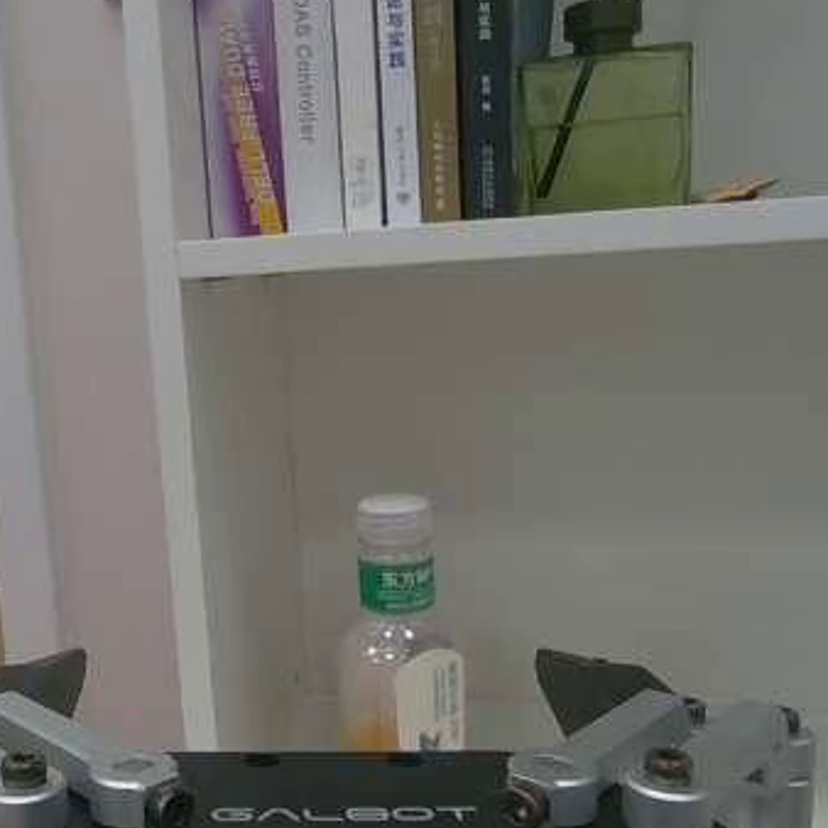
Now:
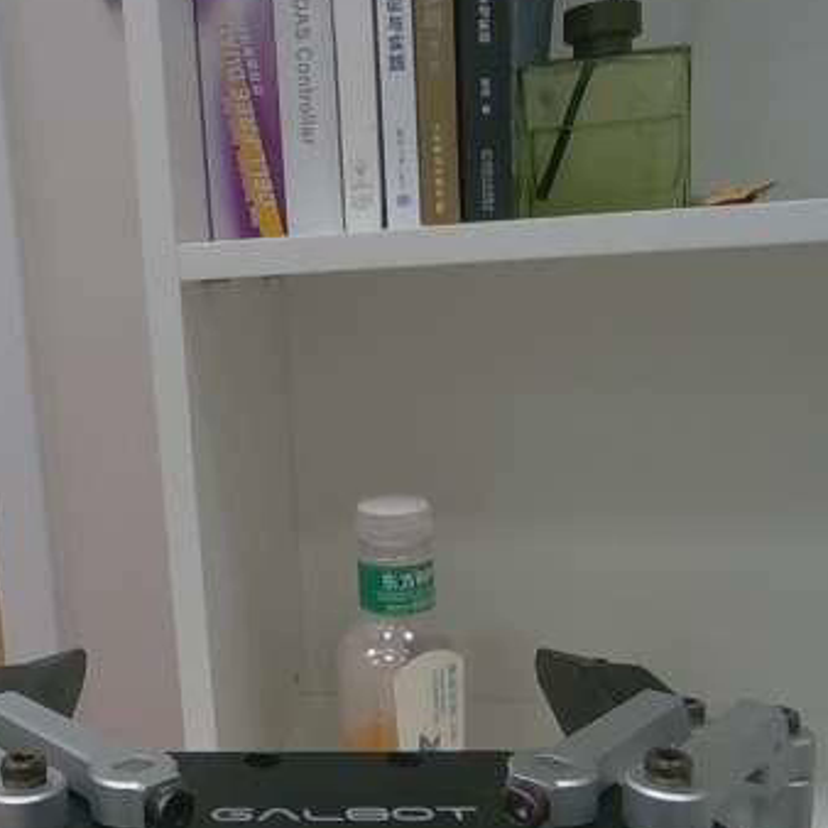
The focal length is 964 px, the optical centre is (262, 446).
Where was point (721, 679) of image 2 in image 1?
[721, 678]
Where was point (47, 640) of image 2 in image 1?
[47, 640]
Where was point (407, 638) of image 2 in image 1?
[408, 636]
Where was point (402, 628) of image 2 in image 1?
[403, 627]
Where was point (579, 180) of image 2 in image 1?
[579, 177]
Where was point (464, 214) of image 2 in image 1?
[464, 211]
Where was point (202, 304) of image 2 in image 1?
[201, 303]
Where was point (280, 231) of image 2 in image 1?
[279, 229]
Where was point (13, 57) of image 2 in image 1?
[12, 55]
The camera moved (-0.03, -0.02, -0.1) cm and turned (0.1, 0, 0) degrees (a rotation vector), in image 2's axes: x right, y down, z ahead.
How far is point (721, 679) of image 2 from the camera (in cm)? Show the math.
Match in image 1: (721, 678)
Lens distortion: small
With the camera's turn undone = (721, 678) rotated by (-0.1, 0, 0) degrees = (721, 680)
Parallax in y = 680 - 679 = 1 px, too small to triangulate
Depth ~ 69.0 cm
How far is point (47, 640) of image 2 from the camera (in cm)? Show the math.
Match in image 1: (47, 640)
Lens distortion: small
With the camera's turn undone = (47, 640) rotated by (-0.1, 0, 0) degrees = (47, 642)
Parallax in y = 642 - 640 = 2 px, too small to triangulate
Depth ~ 81.6 cm
